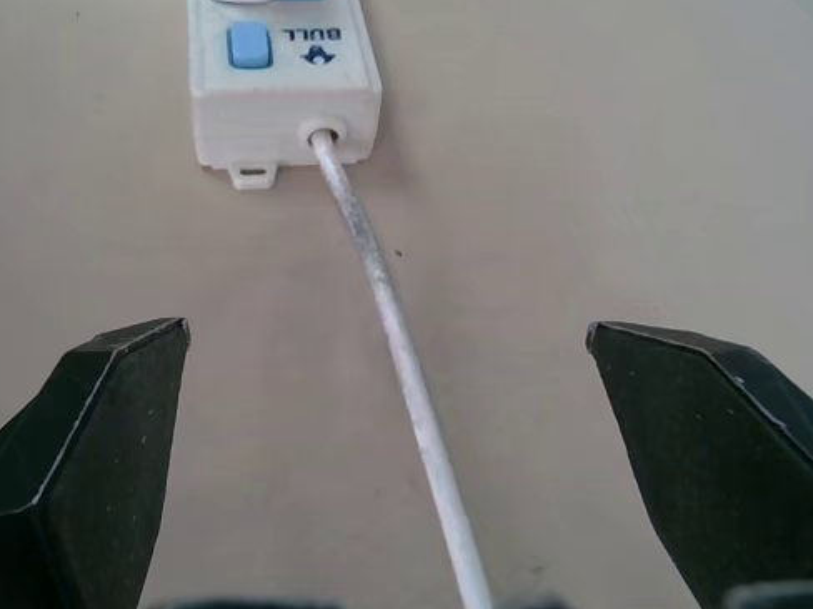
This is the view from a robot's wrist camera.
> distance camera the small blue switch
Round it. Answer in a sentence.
From where the picture was taken, the small blue switch is about 0.19 meters away.
